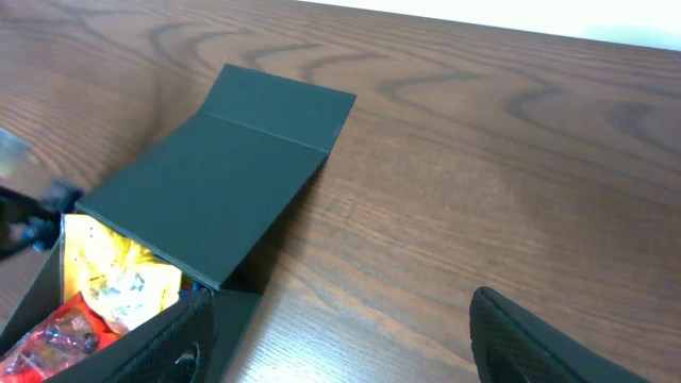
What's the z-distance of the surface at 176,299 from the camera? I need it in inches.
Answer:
12.4 in
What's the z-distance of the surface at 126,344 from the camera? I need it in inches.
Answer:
2.6 in
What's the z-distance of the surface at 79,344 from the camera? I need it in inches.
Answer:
13.1 in
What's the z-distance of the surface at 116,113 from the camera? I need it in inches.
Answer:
19.8 in
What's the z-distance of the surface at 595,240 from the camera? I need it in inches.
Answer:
11.5 in
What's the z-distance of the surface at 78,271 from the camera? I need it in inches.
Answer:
14.4 in
